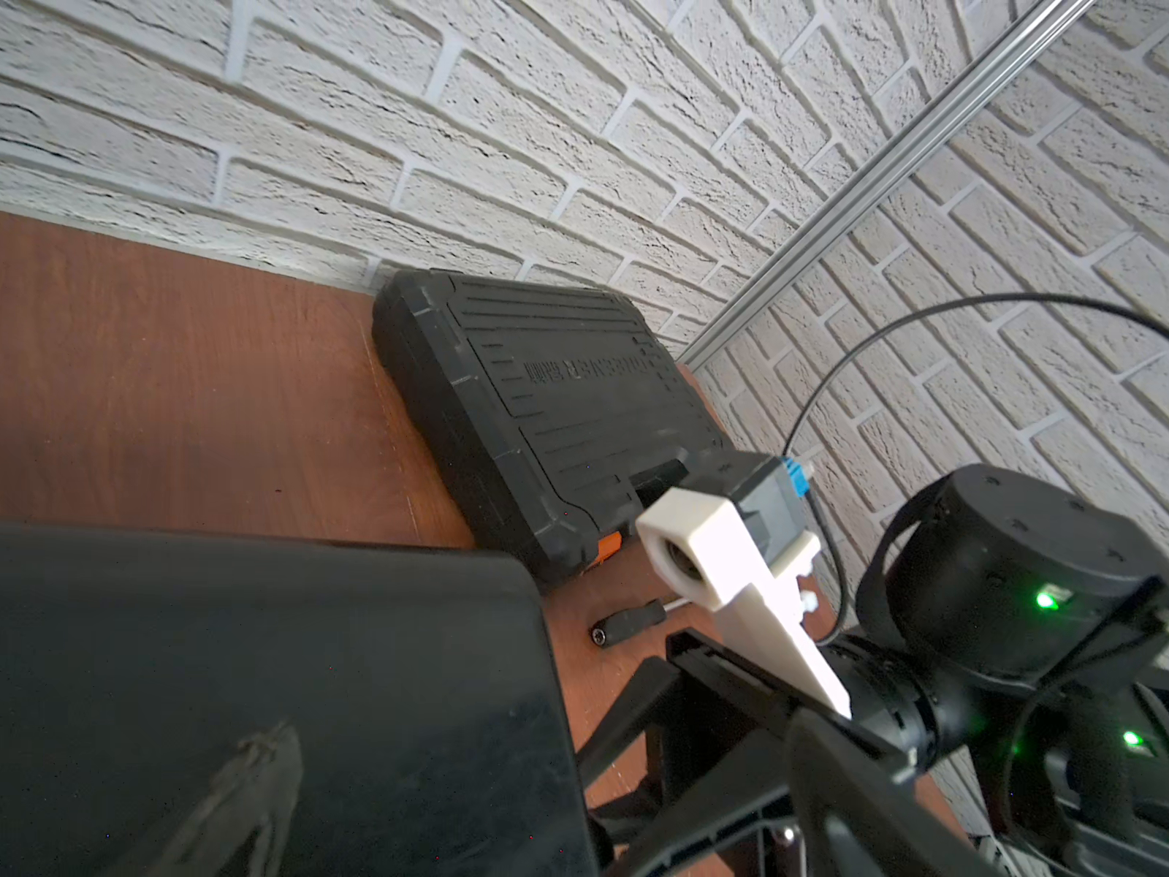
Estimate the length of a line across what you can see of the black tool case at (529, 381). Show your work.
Physical size ≈ 26.3 cm
Endpoints: (458, 274), (633, 536)
Apparent size = √((633 - 458)² + (536 - 274)²) = 315 px
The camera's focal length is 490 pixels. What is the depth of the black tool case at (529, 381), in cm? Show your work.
Depth = focal length × physical size / apparent size = 490 × 26.3 / 315 = 40.9 cm
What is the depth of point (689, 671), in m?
0.20
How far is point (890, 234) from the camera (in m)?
0.67
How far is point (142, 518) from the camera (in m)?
0.28
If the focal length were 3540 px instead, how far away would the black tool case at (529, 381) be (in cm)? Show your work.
Depth = focal length × physical size / apparent size = 3540 × 26.3 / 315 = 295.6 cm
